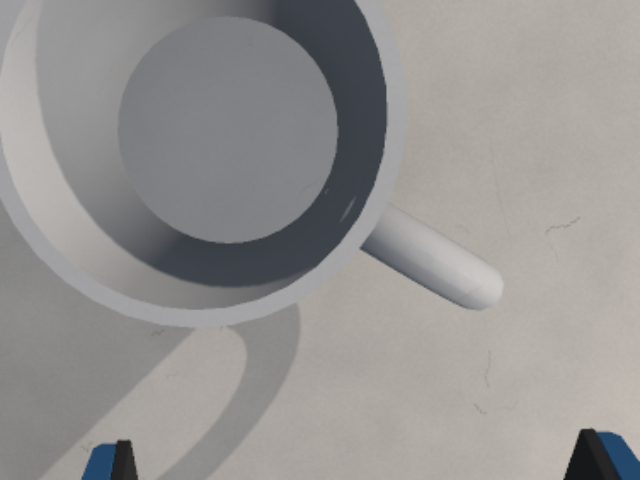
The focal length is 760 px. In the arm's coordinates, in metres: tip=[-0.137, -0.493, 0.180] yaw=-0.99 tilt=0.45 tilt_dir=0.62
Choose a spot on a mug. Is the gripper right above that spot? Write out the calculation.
Mug: at (206, 148)
Where the gripper would land: (305, 275)
Error right in the image ≈ -0.027 m
Error up in the image ≈ 0.037 m
Image right, in the arm's axes = (cos(yaw), sin(yaw)) = (cos(-0.99), sin(-0.99)) = (0.549, -0.836)
Image up, in the arm's axes = (-sin(yaw), cos(yaw)) = (0.836, 0.549)
Move = error right × image right + error up × image up = -0.027 × (0.549, -0.836) + 0.037 × (0.836, 0.549) = (0.016, 0.043) m
Target = tip + move = (-0.137, -0.493) + (0.016, 0.043) = (-0.121, -0.450) m
Distance to move = √(0.016² + 0.043²) = 0.046 m
Lined up (within 0.02 m)? 0.046 ≥ 0.02, so no
